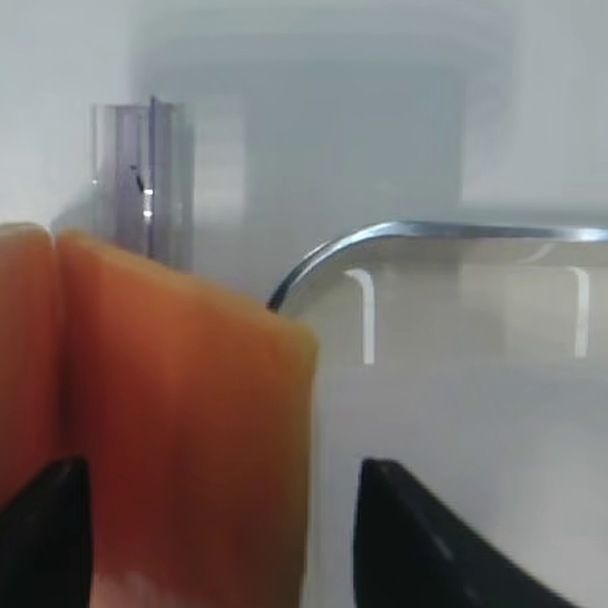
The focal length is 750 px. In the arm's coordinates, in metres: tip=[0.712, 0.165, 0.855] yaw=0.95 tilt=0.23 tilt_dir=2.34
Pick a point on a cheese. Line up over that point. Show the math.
Cheese: pixel (187, 471)
Where the gripper would land: (224, 488)
Gap right in the image ≈ -0.006 m
Gap up in the image ≈ 0.005 m
Image right, in the arm's axes = (cos(yaw), sin(yaw)) = (cos(0.95), sin(0.95)) = (0.582, 0.813)
Image up, in the arm's axes = (-sin(yaw), cos(yaw)) = (-0.813, 0.582)
Move = gap right × image right + gap up × image up = -0.006 × (0.582, 0.813) + 0.005 × (-0.813, 0.582) = (-0.008, -0.002) m
Target = tip + move = (0.712, 0.165) + (-0.008, -0.002) = (0.704, 0.163) m
Length of the move = √((-0.008)² + (-0.002)²) = 0.008 m
Lined up before the move (within 0.02 m)? 0.008 < 0.02, so yes
